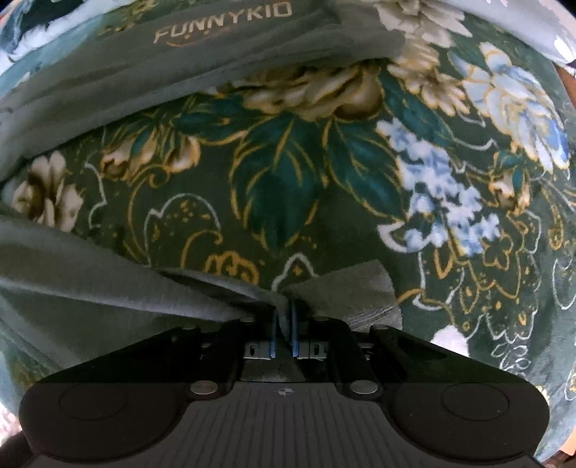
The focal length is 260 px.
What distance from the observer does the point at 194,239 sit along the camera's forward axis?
0.185 m

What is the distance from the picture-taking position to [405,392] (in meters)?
0.051

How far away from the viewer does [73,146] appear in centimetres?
20.5

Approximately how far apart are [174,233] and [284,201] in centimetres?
8.4

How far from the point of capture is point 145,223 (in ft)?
0.616

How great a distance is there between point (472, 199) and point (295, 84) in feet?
0.586

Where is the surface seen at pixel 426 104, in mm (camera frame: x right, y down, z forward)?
(129, -128, 196)

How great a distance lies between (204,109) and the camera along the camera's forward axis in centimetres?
20.1

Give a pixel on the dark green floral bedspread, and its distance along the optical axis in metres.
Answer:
(288, 172), 0.190 metres

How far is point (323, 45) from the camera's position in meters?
0.178

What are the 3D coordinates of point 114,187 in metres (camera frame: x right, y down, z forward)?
(-0.146, -0.050, 0.195)

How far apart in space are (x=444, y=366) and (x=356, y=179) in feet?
0.503

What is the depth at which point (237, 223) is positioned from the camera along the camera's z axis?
0.186 metres

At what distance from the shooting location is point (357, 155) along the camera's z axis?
0.625 ft
